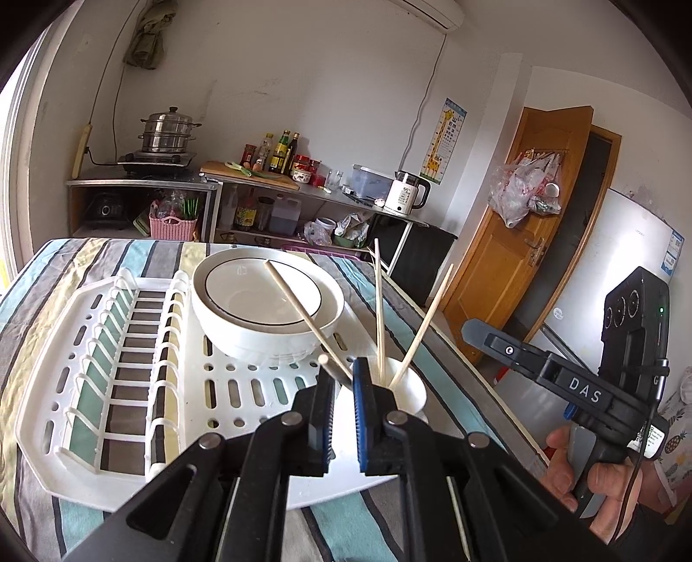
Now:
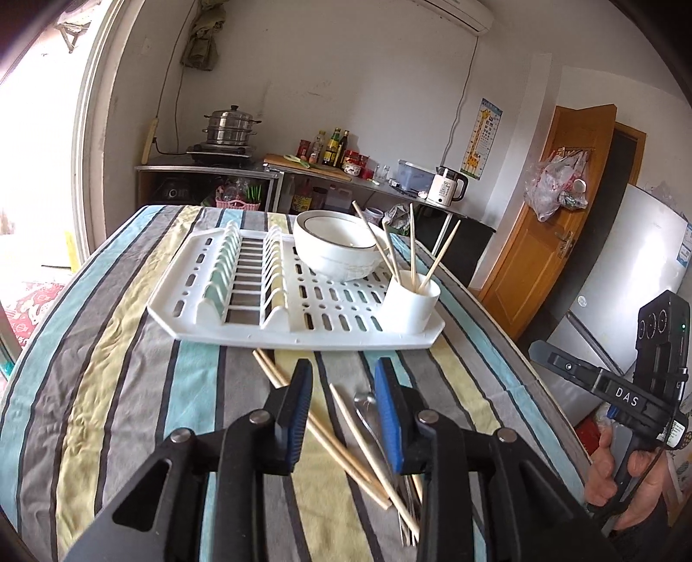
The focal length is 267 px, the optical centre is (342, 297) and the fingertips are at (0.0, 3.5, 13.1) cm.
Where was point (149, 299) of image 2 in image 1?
[19, 418]
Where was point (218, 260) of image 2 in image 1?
[96, 343]
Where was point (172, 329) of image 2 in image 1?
[42, 477]
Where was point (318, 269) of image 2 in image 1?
[233, 355]
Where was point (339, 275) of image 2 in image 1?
[264, 362]
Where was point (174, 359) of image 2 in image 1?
[59, 520]
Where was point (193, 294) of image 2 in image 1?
[62, 409]
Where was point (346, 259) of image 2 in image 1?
[268, 347]
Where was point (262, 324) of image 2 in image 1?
[147, 474]
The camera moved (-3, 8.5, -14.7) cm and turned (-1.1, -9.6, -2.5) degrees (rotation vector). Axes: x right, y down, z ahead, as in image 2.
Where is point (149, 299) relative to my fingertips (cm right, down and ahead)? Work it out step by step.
In image 1: (19, 418)
Lens distortion: too large to triangulate
Estimated depth ≈ 25.0 cm
Right of the camera ≈ -22.4 cm
Down from the camera ≈ 0.3 cm
Offset = (right, down, depth) − fingertips = (-22.4, 0.3, 25.0) − (0.0, 3.5, 13.1) = (-22.4, -3.2, 11.9) cm
Between the fingers? no
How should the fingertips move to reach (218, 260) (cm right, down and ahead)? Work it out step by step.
In image 1: (96, 343)
Lens distortion: too large to triangulate
Estimated depth ≈ 32.1 cm
Right of the camera ≈ -16.3 cm
Down from the camera ≈ -4.8 cm
Offset = (right, down, depth) − fingertips = (-16.3, -4.8, 32.1) − (0.0, 3.5, 13.1) = (-16.3, -8.3, 19.0) cm
Between the fingers? no
